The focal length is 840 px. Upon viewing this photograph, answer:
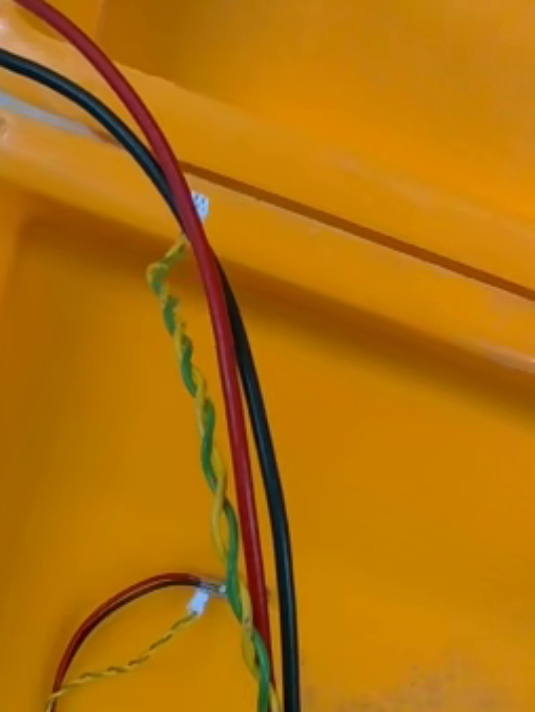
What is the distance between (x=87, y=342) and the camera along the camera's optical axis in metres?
0.264

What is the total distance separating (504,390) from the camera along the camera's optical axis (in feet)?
0.873

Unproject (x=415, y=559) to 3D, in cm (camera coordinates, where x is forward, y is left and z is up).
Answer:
(27.1, -5.0, -6.8)

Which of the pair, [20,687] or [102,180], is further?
[20,687]

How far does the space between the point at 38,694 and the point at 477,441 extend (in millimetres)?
172

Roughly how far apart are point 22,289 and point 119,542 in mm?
85

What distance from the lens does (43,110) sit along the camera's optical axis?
196 millimetres

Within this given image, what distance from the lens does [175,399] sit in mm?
266

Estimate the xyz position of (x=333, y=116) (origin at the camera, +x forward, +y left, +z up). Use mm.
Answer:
(259, -20, 70)

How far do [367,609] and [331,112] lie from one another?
0.520 ft

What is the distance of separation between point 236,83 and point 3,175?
0.293ft

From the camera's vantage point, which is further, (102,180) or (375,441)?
(375,441)

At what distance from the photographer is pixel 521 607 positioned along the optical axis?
273 millimetres

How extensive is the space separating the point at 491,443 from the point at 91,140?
6.03 inches

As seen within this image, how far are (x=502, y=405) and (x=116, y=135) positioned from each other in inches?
5.75

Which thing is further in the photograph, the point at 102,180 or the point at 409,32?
the point at 409,32

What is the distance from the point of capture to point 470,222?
0.653ft

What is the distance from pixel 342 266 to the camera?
0.199 metres

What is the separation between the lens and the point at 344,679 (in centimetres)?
27.5

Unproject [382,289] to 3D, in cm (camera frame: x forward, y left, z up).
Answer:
(20.0, -2.7, 1.5)

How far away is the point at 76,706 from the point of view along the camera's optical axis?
0.275 meters
